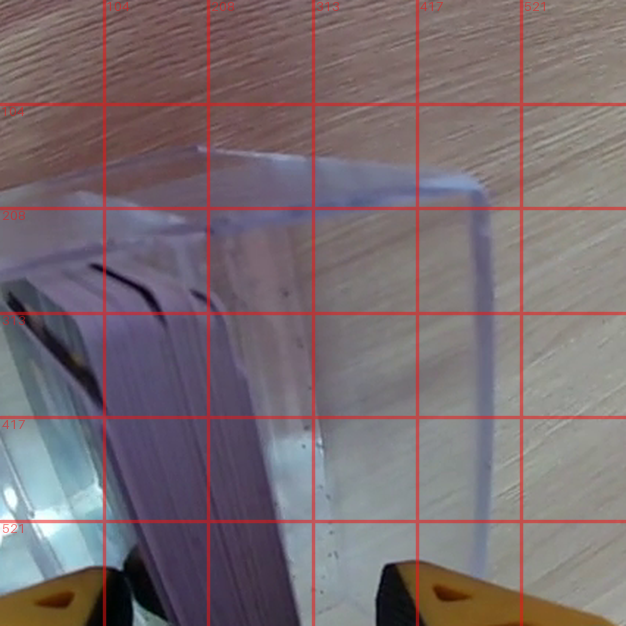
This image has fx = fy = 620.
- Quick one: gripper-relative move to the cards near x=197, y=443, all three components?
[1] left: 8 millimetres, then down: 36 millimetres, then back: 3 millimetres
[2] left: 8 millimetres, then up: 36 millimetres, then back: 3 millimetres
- [2]
